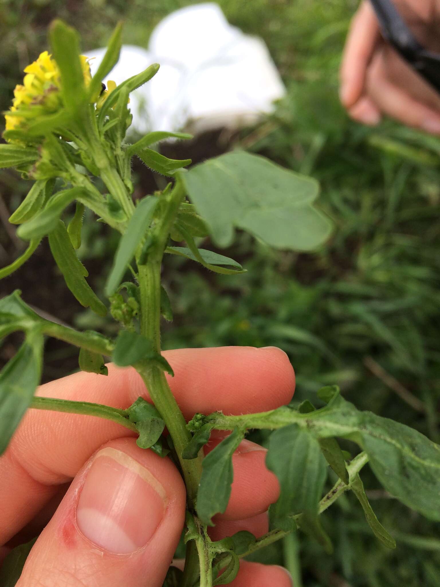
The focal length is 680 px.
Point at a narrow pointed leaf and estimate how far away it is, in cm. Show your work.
Position in the image: (130, 242)
Endpoints: (106, 295), (151, 196)
Size in pixels = sqrt((151 - 106)^2 + (295 - 196)^2) = 109 px
True size: about 1.9 cm
Depth = focal length * true size / size in pixels = 680 * 1.9 / 109 = 11.9 cm
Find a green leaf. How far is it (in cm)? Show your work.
Position in the image: (256, 201)
Endpoints: (182, 174), (329, 228)
Size in pixels = sqrt((329 - 182)^2 + (228 - 174)^2) = 157 px
True size: about 2.8 cm
Depth = focal length * true size / size in pixels = 680 * 2.8 / 157 = 12.1 cm
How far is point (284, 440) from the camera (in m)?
0.133
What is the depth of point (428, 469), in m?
0.137
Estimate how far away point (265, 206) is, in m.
0.121
